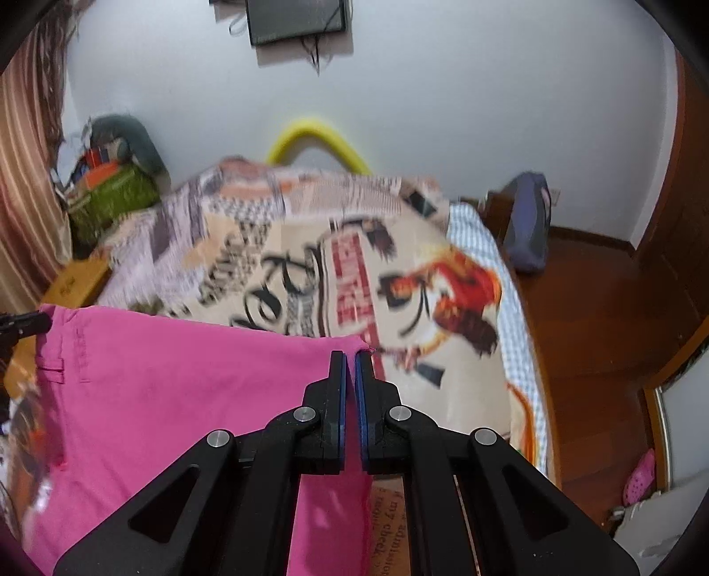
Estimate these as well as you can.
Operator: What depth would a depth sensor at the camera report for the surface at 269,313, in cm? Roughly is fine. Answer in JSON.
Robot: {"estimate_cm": 30}
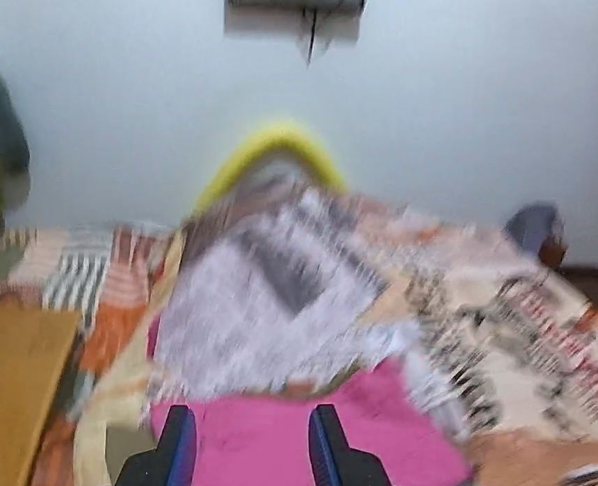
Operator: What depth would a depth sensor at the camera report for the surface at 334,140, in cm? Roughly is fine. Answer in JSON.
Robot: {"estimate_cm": 142}
